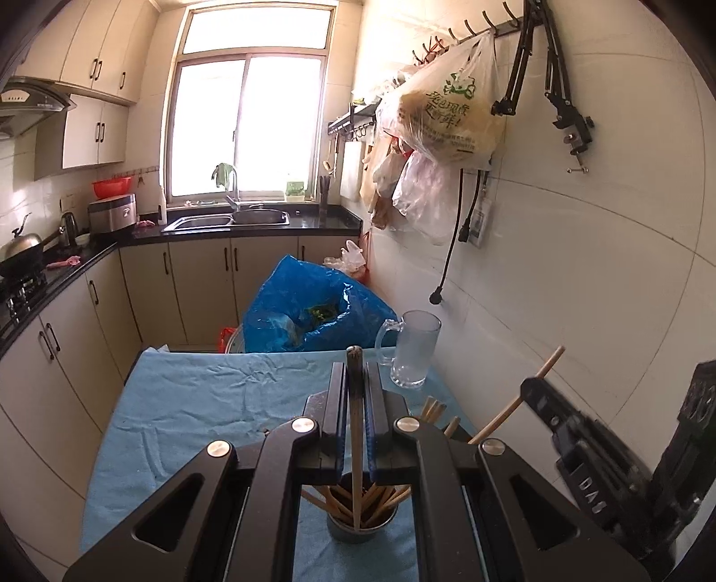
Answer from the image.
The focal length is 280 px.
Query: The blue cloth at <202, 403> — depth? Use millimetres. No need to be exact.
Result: 442
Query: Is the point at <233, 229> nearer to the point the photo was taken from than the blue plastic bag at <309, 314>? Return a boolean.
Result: False
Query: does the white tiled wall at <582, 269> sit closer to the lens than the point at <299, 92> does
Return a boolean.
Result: True
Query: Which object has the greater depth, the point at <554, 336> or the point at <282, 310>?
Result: point at <282, 310>
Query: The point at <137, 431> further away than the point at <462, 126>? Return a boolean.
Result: False
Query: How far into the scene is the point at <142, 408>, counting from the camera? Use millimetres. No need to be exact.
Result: 384
